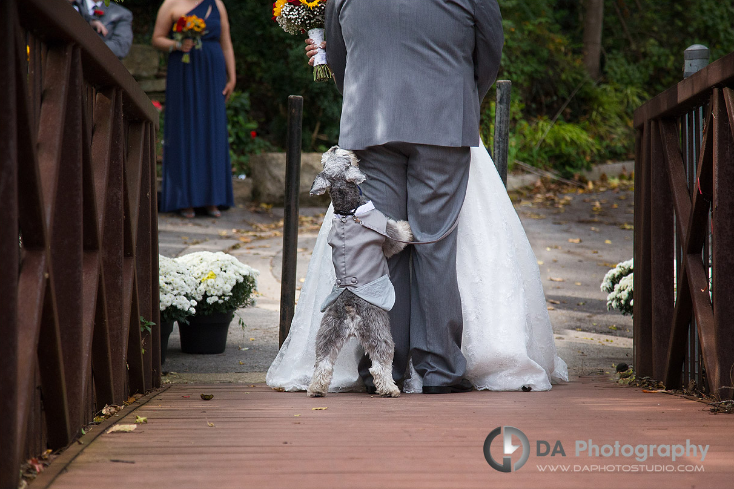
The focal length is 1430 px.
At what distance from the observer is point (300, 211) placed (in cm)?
2006

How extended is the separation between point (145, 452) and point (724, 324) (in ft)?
7.17

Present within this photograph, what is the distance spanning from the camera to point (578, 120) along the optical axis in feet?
91.4

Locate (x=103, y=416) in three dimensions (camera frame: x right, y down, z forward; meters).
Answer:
(-0.87, 0.57, 4.74)

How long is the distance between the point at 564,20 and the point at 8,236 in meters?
28.8

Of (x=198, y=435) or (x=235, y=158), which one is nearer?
(x=198, y=435)

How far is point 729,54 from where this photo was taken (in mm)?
4648

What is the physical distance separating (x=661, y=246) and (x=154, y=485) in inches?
153

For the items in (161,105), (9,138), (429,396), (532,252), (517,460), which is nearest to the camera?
(9,138)

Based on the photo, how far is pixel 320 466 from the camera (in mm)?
3473

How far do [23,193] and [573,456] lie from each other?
151cm

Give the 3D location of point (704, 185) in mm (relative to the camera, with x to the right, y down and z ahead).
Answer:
(1242, -218, 5285)

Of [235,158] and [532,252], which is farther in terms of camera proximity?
[235,158]

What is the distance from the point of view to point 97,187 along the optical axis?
4.69 metres

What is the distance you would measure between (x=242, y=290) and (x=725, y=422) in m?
4.33

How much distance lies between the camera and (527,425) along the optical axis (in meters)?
4.32

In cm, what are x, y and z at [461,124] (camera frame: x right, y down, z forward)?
(40, -51, 608)

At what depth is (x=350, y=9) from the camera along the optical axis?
237 inches

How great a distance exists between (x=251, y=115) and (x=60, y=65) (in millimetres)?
20878

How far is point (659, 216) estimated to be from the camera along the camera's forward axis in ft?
21.6

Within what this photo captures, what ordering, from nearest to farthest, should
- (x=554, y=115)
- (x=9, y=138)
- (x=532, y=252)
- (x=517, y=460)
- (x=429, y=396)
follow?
(x=9, y=138), (x=517, y=460), (x=429, y=396), (x=532, y=252), (x=554, y=115)

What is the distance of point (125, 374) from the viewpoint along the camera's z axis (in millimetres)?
5469
